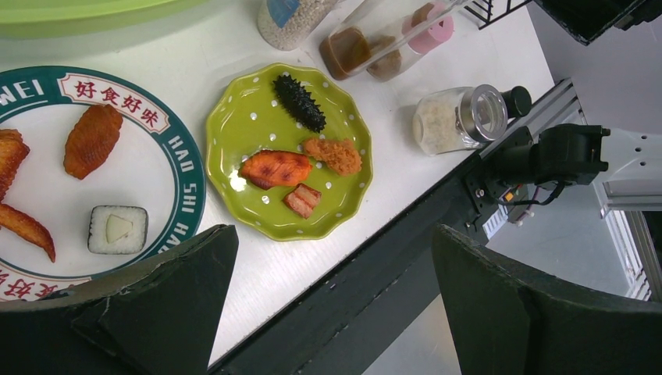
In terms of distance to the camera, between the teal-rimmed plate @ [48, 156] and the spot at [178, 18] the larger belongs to the spot at [178, 18].
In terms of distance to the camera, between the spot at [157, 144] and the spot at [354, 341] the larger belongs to the spot at [354, 341].
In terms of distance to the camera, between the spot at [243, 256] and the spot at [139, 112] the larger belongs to the spot at [243, 256].
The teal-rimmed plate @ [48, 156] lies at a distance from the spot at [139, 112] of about 8.0 cm.
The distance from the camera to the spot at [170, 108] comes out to 33.2 cm.
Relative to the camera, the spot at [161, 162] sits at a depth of 32.0 cm.
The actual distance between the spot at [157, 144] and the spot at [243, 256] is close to 14.0 cm.
